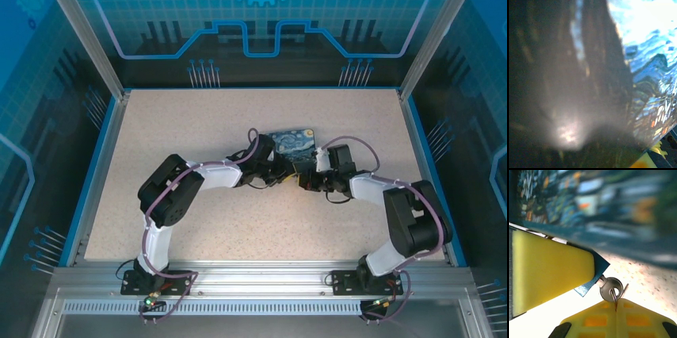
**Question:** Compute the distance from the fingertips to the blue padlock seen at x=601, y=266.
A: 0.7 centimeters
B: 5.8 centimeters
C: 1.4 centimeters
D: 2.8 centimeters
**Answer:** D

